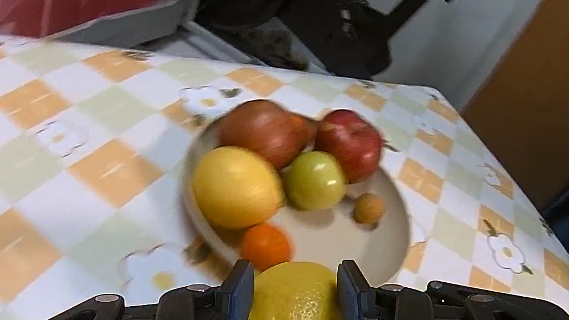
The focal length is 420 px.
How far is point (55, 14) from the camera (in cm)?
79.1
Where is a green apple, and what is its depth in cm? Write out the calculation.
Location: (312, 179)
Endpoints: (308, 151), (320, 209)
Size in the image = √((320 - 308)² + (209 - 151)²) = 59 px
Actual size ≈ 4.6 cm
Distance from the camera = focal length · actual size / size in the image = 420 · 4.6 / 59 = 32.7 cm
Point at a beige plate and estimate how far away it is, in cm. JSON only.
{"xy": [324, 236], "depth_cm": 33.4}
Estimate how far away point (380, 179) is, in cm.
38.7
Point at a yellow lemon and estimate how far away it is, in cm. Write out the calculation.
Location: (238, 191)
Endpoints: (195, 198), (276, 173)
Size in the image = √((276 - 195)² + (198 - 173)²) = 85 px
Actual size ≈ 5.8 cm
Distance from the camera = focal length · actual size / size in the image = 420 · 5.8 / 85 = 28.7 cm
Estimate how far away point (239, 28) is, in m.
1.384
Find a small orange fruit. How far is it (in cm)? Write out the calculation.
Location: (266, 246)
Endpoints: (240, 255), (287, 237)
Size in the image = √((287 - 240)² + (255 - 237)²) = 50 px
Actual size ≈ 3.4 cm
Distance from the camera = focal length · actual size / size in the image = 420 · 3.4 / 50 = 28.6 cm
